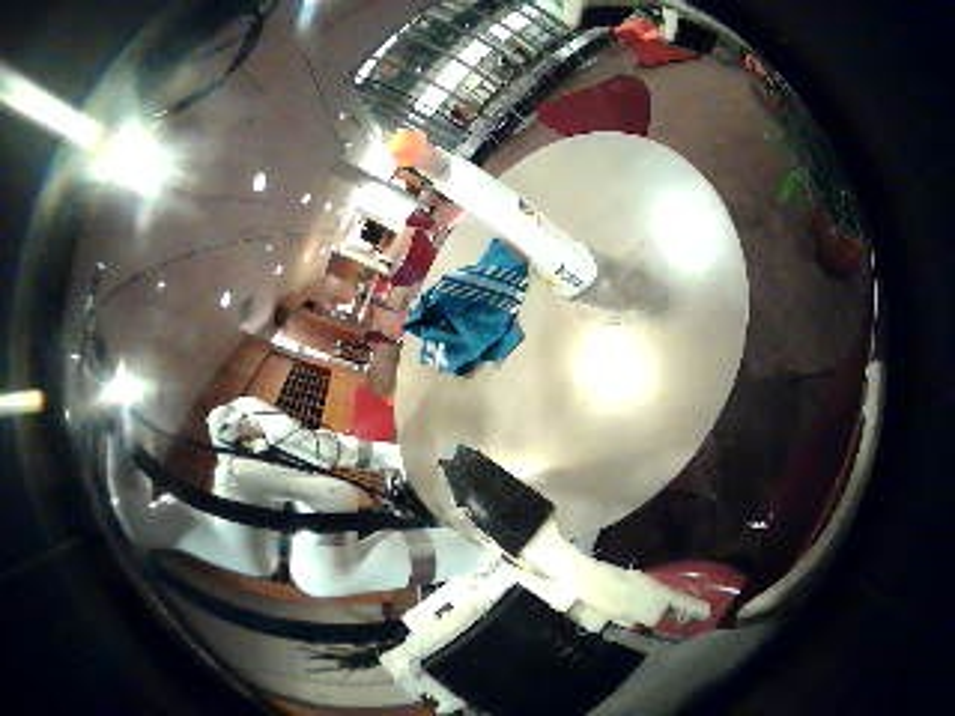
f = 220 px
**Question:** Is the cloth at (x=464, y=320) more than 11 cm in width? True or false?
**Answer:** true

